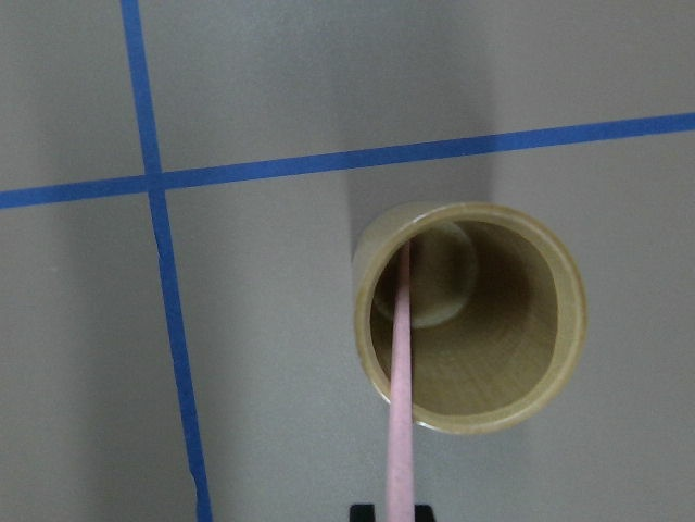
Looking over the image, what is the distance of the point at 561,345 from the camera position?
0.583 feet

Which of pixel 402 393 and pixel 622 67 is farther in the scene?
pixel 622 67

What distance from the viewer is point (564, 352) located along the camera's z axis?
0.176 m

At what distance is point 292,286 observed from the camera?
301 mm

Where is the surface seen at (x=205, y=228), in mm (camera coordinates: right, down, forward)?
(-85, -18, 297)

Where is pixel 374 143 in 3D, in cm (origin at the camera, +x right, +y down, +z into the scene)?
(1.5, -6.7, 28.9)

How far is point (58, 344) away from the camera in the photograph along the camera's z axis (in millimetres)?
307

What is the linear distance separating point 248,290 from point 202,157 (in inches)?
3.25

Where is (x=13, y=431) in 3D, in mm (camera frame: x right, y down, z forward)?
(-211, 108, 314)

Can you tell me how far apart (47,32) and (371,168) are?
0.656 feet

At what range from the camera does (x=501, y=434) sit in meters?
0.311

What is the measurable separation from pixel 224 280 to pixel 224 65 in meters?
0.123

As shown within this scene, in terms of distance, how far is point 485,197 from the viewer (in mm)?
292

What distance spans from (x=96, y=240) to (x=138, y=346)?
68 mm

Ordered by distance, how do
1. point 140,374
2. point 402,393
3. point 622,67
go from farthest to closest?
point 140,374
point 622,67
point 402,393

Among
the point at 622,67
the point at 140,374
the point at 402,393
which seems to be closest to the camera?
the point at 402,393

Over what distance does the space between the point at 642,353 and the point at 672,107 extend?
0.145 m

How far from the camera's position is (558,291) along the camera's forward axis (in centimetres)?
17.8

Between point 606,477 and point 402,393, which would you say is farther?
point 606,477

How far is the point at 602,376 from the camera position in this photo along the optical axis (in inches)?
12.01

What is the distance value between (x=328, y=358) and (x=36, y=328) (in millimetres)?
179

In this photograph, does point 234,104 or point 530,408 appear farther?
point 234,104

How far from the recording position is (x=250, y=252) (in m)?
0.298
